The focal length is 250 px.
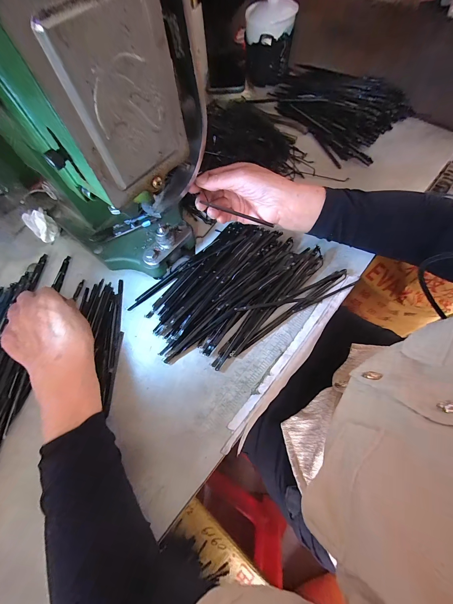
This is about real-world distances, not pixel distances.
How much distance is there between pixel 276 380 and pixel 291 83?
1.864 feet

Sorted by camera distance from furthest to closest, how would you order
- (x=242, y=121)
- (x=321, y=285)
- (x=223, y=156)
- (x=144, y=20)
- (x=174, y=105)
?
(x=242, y=121), (x=223, y=156), (x=321, y=285), (x=174, y=105), (x=144, y=20)

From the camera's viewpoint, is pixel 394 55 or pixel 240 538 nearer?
pixel 394 55

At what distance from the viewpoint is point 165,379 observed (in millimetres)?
292

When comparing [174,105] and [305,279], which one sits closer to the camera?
[174,105]

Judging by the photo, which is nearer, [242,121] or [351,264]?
[351,264]

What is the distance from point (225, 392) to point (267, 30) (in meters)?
0.61

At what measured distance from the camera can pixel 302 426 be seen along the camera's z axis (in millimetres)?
358

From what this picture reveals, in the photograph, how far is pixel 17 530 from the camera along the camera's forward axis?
0.24m

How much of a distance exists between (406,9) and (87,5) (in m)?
0.57

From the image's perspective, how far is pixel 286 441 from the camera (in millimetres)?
362

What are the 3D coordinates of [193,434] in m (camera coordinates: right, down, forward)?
(-0.036, 0.146, 0.270)

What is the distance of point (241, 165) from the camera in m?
0.30

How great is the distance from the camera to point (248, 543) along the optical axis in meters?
0.63

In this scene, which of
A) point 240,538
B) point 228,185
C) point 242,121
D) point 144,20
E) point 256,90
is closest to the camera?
point 144,20

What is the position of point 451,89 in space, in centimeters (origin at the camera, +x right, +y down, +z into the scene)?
(37.0, -34.9, 40.4)

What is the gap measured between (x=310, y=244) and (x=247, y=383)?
0.697ft

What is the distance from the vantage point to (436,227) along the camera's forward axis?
0.989 feet

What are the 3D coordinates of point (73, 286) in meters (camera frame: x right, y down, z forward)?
(-0.219, -0.023, 0.350)

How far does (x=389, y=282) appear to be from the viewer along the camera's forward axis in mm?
629

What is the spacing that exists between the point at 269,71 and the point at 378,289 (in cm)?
55.1

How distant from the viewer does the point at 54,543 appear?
18.2 cm

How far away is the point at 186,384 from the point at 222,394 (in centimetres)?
4.4
